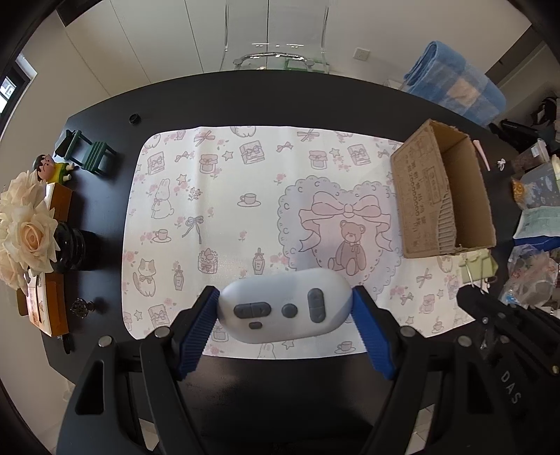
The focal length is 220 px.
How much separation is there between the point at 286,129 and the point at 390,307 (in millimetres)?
358

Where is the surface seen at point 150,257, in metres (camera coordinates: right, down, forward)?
(-0.221, 0.043, 0.305)

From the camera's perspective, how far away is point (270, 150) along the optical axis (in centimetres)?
34.7

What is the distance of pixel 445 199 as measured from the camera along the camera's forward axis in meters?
0.222

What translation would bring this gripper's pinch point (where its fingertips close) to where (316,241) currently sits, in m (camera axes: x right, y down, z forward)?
(0.049, -0.020, 0.197)

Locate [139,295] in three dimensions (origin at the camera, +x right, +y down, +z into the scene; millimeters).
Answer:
(-245, 108, 294)

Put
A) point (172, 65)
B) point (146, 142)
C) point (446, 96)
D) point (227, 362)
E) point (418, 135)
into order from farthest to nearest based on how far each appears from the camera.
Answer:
point (172, 65), point (446, 96), point (146, 142), point (227, 362), point (418, 135)

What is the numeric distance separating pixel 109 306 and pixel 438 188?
57.1 cm

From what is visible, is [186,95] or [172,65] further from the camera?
[172,65]

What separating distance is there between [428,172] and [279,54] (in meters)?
0.928

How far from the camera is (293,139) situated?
35.3 centimetres

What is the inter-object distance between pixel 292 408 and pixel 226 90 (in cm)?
61.7

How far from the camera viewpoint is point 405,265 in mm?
331

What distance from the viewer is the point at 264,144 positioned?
0.348 metres

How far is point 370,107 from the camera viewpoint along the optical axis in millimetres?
382

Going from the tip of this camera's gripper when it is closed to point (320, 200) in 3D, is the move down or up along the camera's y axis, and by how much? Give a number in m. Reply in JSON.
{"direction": "up", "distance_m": 0.085}

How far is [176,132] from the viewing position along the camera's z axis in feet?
1.127

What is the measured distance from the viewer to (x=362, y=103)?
0.382 metres

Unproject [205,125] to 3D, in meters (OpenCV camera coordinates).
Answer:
(-0.146, -0.198, 0.349)

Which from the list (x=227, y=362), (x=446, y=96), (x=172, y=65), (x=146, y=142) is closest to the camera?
(x=227, y=362)

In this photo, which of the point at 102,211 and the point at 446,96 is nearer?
the point at 102,211

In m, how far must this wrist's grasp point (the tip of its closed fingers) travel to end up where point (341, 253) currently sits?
0.216

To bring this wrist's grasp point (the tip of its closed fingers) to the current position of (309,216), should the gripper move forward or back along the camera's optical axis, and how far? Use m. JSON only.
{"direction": "forward", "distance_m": 0.203}

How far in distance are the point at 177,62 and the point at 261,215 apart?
4.460 ft

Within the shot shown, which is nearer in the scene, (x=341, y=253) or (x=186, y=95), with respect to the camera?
(x=341, y=253)

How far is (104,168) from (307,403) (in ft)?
1.973

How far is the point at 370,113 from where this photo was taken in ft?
1.242
